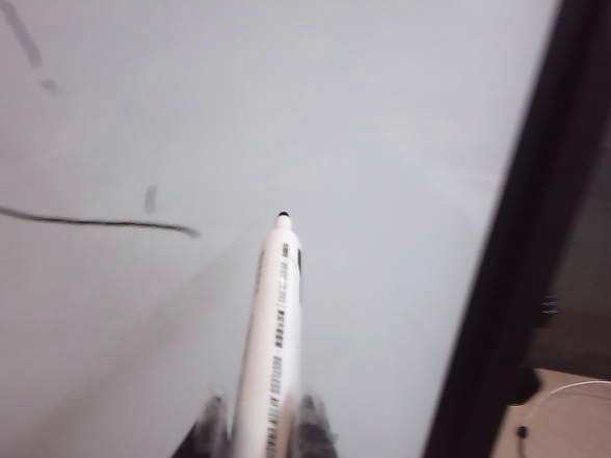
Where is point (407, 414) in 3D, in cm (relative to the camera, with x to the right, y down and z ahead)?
(6.5, 11.8, 30.2)

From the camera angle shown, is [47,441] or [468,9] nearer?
[468,9]

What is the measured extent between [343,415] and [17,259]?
23.2 cm

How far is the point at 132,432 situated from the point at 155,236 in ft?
0.475

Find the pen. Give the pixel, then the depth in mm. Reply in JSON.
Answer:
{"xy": [275, 327], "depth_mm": 116}

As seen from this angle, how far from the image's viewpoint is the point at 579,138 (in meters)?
0.233

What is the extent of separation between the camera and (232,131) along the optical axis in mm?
265

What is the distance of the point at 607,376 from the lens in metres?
2.115

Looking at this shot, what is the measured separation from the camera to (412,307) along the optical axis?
0.927 feet

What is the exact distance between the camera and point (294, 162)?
26.6 centimetres

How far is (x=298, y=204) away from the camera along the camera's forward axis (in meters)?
0.273

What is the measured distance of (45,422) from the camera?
0.335m

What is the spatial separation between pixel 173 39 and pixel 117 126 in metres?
0.059

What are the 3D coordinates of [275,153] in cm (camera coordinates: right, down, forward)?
(-1.7, -4.3, 26.6)

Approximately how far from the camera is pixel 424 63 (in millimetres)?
245

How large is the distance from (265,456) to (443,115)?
0.689 ft

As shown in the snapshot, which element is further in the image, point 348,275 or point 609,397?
point 609,397

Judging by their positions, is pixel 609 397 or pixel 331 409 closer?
pixel 331 409
